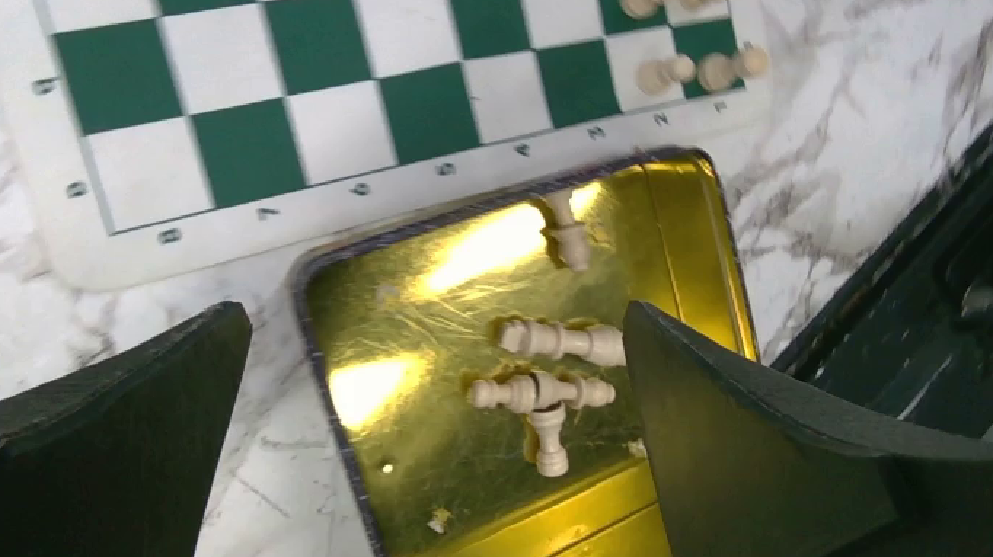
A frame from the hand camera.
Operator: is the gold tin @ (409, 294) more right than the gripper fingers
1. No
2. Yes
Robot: 1
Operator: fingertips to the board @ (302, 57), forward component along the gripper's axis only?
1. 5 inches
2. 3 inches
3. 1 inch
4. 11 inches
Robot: 1
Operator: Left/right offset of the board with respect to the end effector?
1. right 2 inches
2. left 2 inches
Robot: 2
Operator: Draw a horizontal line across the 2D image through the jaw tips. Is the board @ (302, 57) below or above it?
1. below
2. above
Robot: 2
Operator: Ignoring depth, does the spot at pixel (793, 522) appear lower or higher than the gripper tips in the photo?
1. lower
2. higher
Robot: 1
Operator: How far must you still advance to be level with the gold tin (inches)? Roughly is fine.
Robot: 3 inches
